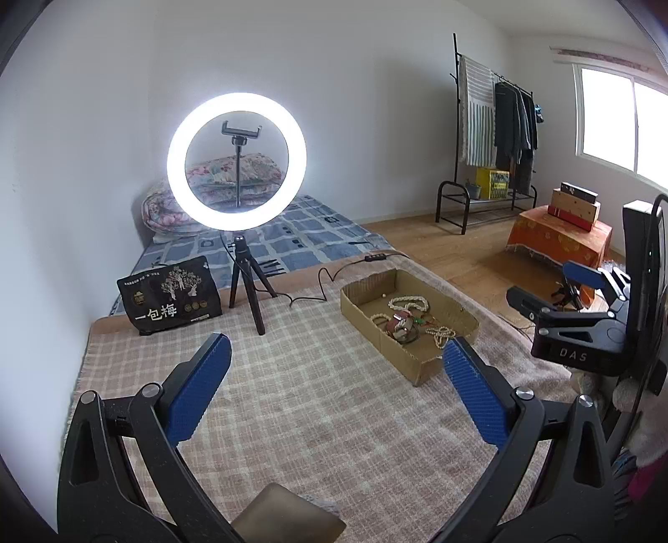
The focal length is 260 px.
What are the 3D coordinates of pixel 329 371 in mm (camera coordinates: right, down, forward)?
(-9, 186, 416)

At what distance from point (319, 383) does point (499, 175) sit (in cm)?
233.3

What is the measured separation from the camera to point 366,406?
35.1cm

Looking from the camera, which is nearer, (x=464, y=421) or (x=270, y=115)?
(x=464, y=421)

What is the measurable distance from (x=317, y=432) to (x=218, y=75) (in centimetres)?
180.4

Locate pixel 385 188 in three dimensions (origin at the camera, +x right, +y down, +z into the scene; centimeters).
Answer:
(41.4, -61.3, 202.1)

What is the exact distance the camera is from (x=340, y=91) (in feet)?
5.02

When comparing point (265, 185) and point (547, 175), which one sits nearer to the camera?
point (265, 185)

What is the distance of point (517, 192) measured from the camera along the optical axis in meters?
2.04

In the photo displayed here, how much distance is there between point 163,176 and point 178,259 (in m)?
0.82

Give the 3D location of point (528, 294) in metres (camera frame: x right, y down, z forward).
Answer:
(0.153, 0.024, 0.160)

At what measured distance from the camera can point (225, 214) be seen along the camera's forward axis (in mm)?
445

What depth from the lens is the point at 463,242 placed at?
171.7 cm

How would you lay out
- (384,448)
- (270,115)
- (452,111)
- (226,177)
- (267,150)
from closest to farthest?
(384,448) → (270,115) → (226,177) → (267,150) → (452,111)

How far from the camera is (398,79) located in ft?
5.31

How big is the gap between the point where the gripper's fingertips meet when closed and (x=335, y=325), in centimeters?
41.0

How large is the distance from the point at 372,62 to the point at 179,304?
1.99 meters

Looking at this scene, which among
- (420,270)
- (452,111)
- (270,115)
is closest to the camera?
(270,115)

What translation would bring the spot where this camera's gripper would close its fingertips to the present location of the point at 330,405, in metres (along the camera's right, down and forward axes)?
(-0.007, 0.184, 0.224)

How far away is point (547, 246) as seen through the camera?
124.3 cm

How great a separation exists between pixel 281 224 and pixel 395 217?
1.30 meters

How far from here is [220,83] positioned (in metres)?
1.20

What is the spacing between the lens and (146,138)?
1.09m

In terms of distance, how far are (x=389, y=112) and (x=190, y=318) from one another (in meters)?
1.93

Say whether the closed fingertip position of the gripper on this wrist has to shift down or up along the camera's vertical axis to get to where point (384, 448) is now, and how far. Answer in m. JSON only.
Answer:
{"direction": "down", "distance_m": 0.221}

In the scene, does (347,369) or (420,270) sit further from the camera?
(420,270)

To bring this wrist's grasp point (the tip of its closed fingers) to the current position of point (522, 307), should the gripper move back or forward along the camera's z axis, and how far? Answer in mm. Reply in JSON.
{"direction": "forward", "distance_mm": 29}
